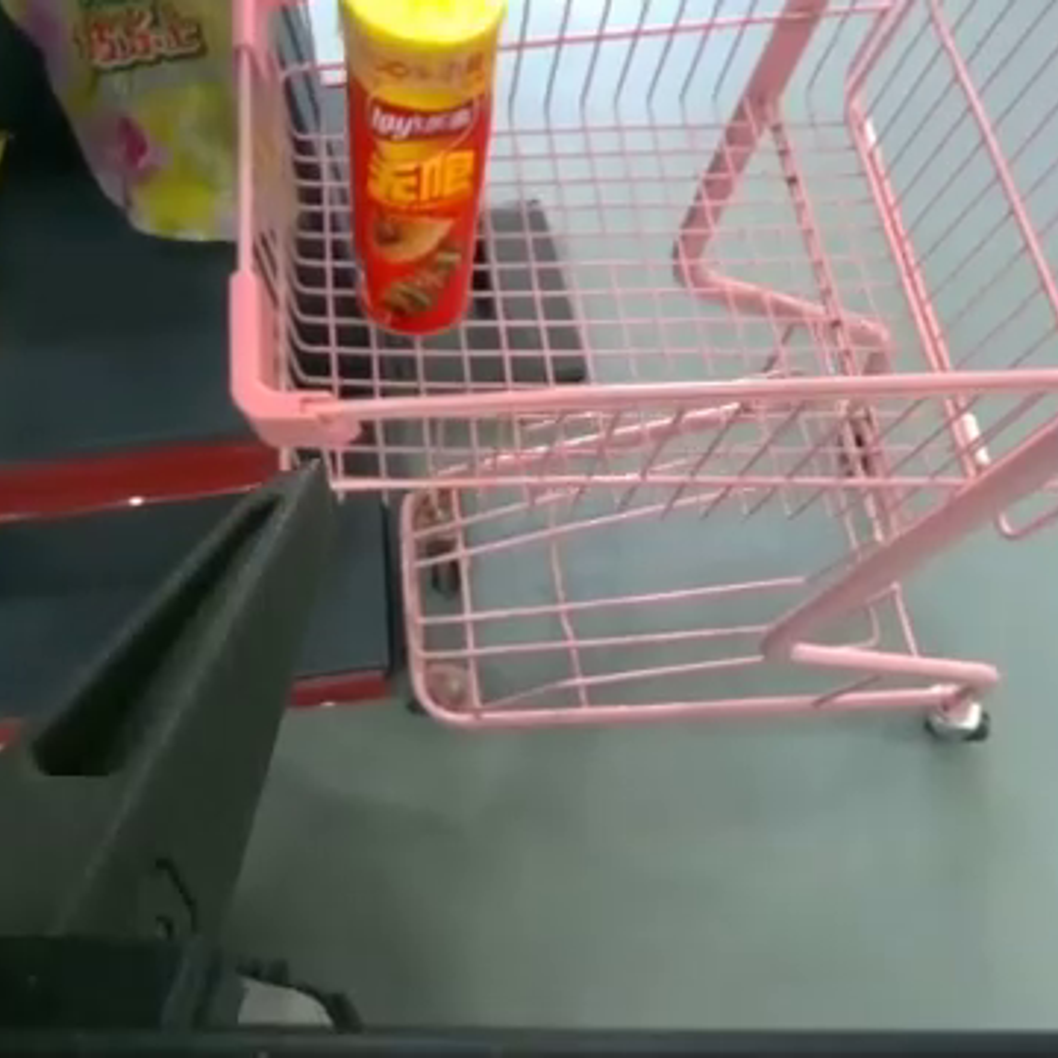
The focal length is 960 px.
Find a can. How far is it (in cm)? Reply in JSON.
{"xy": [421, 42], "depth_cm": 38.2}
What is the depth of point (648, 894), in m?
1.021
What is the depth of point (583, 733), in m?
1.080
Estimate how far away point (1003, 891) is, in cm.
103.7
